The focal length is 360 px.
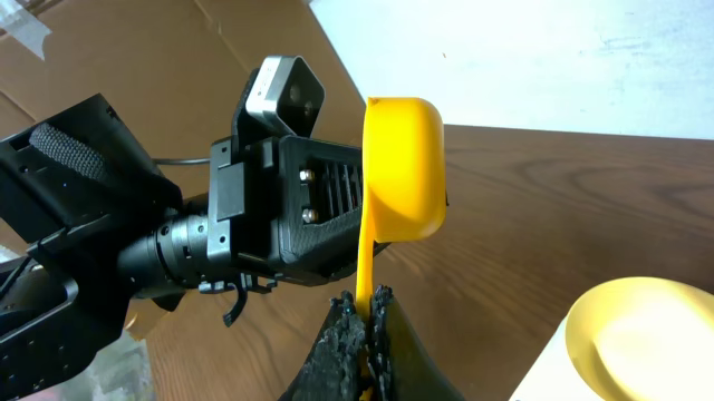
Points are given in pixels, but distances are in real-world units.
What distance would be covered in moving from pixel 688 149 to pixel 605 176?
9.7 cm

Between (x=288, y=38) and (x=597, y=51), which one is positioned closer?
(x=597, y=51)

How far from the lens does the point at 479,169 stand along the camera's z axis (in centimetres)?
65.2

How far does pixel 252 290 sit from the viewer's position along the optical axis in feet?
0.676

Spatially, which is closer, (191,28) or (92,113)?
(92,113)

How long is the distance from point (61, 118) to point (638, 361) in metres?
0.440

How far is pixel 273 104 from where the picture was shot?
204 millimetres

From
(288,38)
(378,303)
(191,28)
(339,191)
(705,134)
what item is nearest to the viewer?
(378,303)

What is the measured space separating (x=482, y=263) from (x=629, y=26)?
1.136 feet

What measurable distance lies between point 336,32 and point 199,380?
807mm

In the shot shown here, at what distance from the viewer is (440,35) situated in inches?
25.99

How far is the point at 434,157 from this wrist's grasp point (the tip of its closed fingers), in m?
0.059

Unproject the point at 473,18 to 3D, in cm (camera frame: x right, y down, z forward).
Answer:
(19.6, -29.4, 58.7)

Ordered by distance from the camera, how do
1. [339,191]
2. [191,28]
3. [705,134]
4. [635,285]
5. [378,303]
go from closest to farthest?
[378,303], [339,191], [635,285], [705,134], [191,28]

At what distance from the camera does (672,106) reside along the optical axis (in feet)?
1.525

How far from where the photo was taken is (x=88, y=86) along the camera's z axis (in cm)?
68.4

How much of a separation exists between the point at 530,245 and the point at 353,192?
1.281ft

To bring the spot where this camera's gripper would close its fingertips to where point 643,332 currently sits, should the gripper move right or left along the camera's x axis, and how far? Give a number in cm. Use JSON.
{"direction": "right", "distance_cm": 25.4}

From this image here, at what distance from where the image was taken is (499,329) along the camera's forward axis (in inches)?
16.65

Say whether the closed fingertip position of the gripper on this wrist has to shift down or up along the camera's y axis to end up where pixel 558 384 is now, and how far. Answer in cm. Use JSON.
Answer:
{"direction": "down", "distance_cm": 13.8}

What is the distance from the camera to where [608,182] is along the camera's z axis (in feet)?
1.616

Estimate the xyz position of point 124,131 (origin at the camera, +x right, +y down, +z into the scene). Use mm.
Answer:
(-125, -36, 196)

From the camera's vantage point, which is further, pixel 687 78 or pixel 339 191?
pixel 687 78

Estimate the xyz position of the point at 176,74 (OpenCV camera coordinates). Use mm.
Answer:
(-373, -263, 759)

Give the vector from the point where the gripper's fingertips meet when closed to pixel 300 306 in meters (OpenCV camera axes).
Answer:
(-0.091, 0.153, 0.532)

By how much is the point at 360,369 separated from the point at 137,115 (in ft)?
2.716

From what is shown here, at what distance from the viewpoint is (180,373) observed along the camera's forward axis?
66.0 cm
